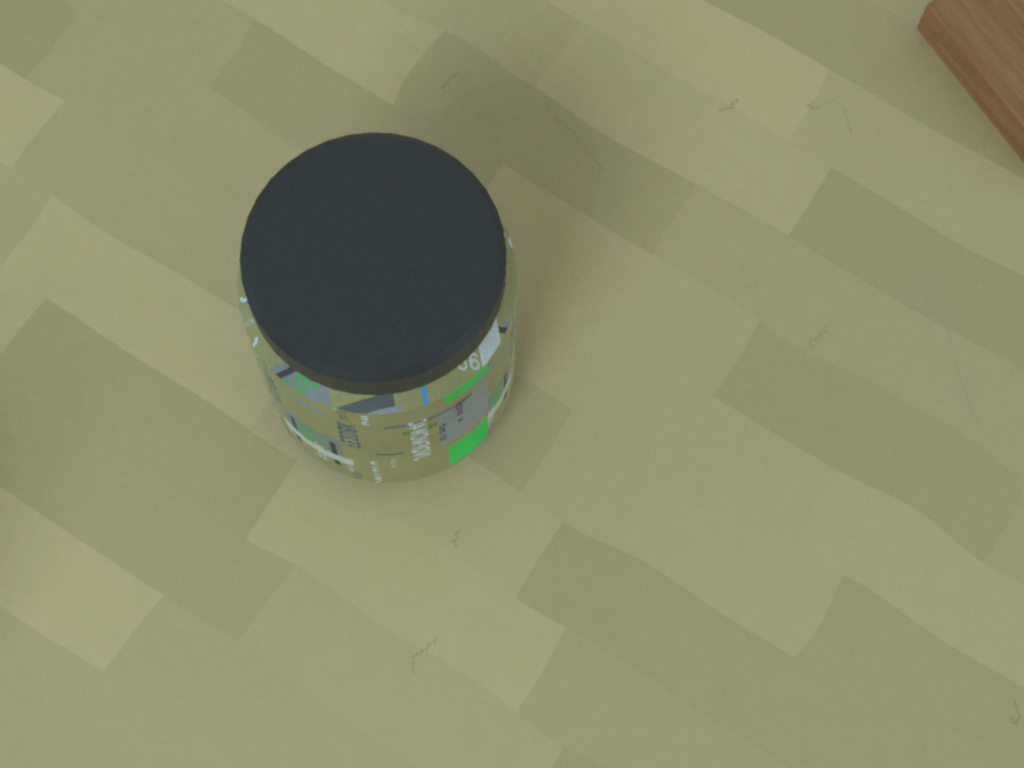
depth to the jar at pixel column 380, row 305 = 50.5cm
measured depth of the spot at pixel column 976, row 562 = 58.8cm
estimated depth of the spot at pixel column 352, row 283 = 50.7cm
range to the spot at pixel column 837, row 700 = 57.7cm
